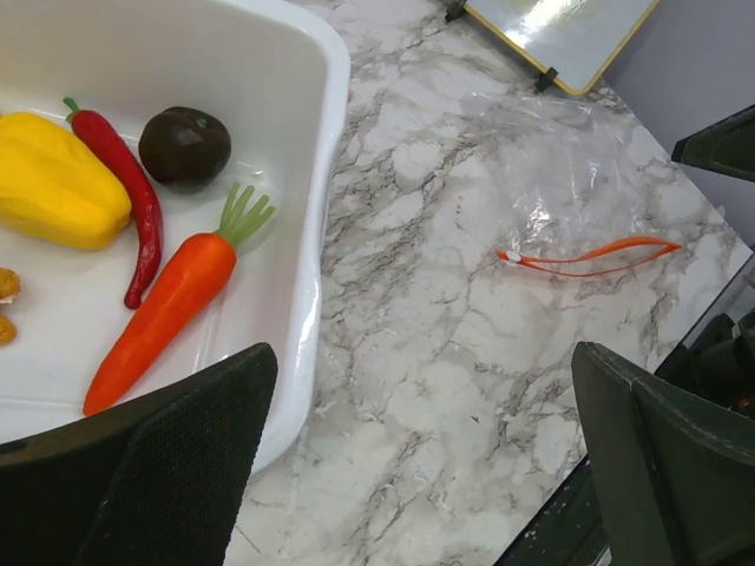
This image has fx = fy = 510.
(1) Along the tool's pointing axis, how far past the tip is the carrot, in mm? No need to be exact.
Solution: 156mm
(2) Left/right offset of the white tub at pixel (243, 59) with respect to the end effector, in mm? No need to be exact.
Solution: 138mm left
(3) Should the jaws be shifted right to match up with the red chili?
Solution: no
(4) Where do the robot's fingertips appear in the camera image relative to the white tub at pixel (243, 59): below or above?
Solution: below
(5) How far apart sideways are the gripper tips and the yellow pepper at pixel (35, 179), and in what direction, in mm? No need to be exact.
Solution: 250mm left
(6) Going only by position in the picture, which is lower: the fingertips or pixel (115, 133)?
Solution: the fingertips
